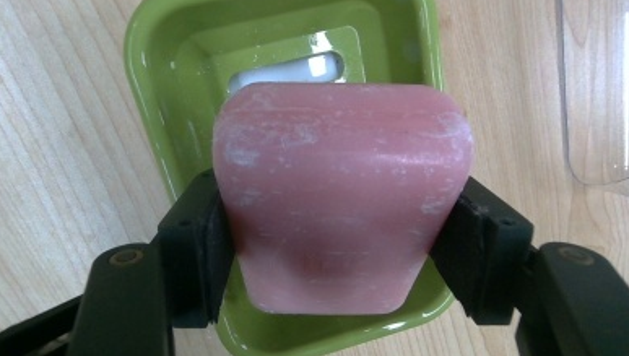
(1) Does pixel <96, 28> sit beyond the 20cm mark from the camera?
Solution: No
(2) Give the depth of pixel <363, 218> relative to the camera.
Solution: Looks like 7.3cm.
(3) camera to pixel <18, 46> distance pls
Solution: Depth: 12.3cm.
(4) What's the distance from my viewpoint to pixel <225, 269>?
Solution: Approximately 7.9cm.
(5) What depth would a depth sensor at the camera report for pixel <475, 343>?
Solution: Roughly 18.1cm.
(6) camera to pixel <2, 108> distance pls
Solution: Depth: 12.6cm.
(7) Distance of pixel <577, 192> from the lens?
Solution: Around 17.3cm.
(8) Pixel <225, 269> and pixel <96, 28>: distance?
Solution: I get 10.6cm.
